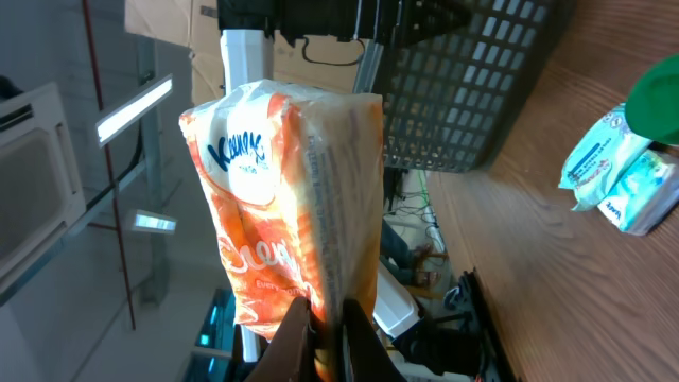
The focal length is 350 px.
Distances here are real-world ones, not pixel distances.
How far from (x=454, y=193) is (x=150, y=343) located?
408.3cm

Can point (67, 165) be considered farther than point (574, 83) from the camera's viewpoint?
Yes

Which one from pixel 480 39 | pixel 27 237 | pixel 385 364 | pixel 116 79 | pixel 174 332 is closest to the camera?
pixel 385 364

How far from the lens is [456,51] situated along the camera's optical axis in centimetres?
53.2

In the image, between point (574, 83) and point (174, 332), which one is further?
point (174, 332)

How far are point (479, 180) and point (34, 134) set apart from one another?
7.435ft

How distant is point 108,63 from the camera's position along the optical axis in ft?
9.764

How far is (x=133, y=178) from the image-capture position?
3386 millimetres

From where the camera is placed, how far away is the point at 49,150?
6.420 feet

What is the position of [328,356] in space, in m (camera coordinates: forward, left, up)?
(0.086, 0.002, -0.042)

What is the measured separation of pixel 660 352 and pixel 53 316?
3519 millimetres

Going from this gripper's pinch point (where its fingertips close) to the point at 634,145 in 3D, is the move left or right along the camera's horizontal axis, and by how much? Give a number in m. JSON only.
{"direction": "right", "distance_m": 0.295}

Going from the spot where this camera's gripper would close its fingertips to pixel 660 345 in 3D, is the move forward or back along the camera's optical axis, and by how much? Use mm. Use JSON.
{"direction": "forward", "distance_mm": 210}

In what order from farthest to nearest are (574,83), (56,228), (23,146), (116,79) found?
(116,79) → (56,228) → (23,146) → (574,83)

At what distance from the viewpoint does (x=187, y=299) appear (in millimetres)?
4161

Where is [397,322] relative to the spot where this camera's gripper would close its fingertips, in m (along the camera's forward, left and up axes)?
(0.402, -0.088, -0.157)

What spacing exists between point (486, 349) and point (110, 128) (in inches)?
104.95

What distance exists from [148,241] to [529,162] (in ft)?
13.141

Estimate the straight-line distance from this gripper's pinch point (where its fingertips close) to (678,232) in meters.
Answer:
0.379

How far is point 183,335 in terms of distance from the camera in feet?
13.022

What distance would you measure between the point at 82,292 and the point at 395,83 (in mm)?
3454

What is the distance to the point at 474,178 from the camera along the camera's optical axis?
27.74 inches

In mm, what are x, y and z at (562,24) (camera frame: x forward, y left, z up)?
(526, -349, 254)

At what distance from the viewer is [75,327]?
113.72 inches

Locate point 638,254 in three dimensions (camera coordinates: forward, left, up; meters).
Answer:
(0.340, -0.301, -0.065)

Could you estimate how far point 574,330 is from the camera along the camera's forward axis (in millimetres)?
391

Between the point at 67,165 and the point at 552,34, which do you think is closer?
the point at 552,34
